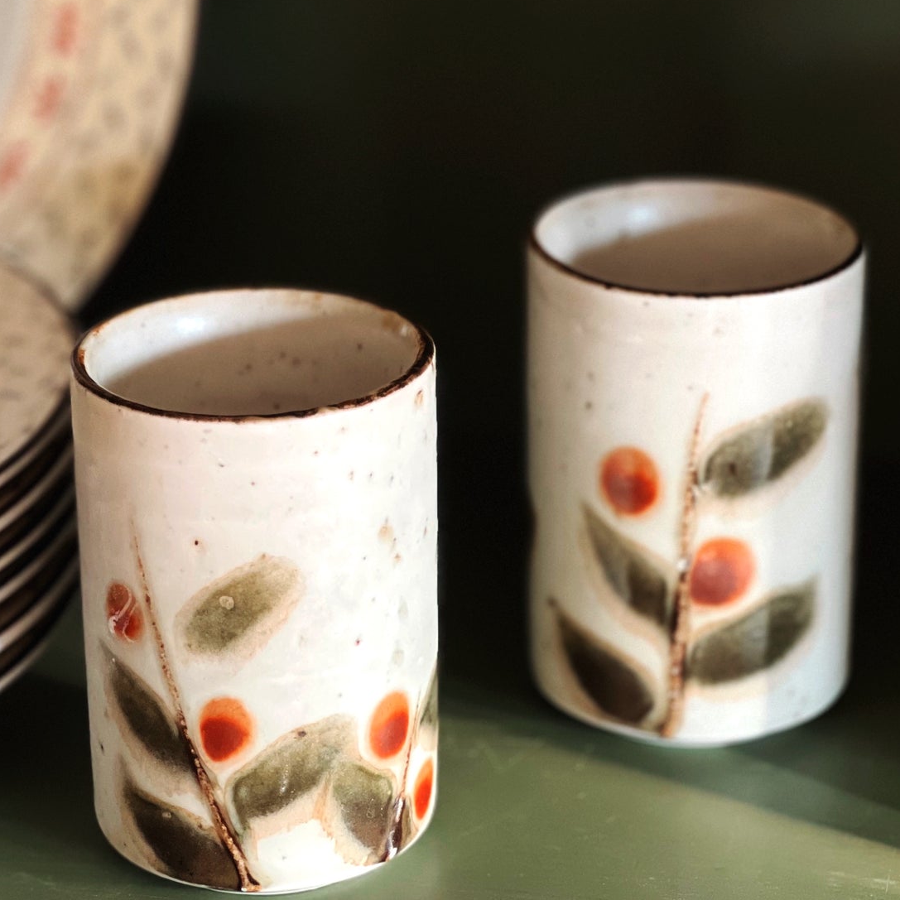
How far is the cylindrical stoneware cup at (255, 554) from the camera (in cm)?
43.1
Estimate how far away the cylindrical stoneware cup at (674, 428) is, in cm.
48.4
